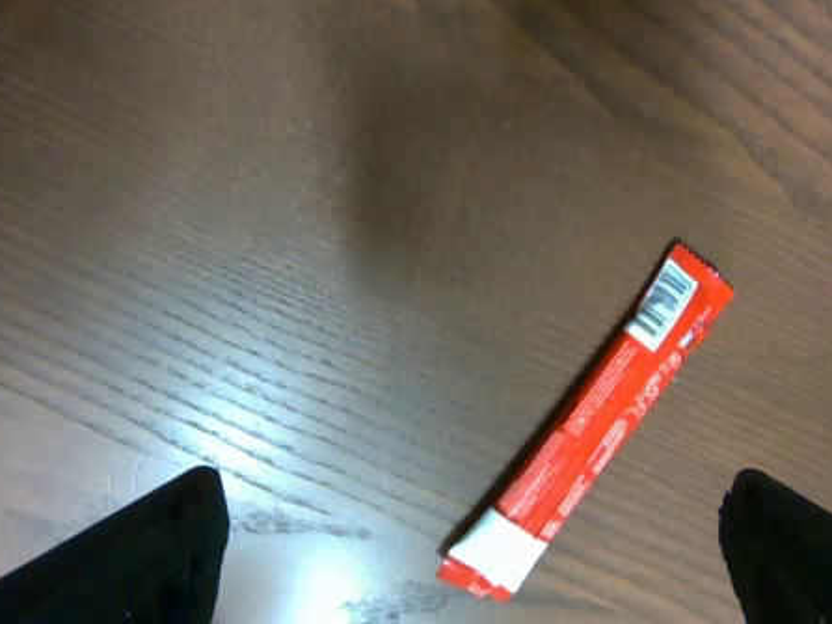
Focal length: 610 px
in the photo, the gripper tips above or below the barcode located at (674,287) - below
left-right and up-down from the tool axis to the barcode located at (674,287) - 7.8 cm right, then 2.8 cm down
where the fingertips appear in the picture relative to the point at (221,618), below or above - above
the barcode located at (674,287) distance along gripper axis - 13.6 cm
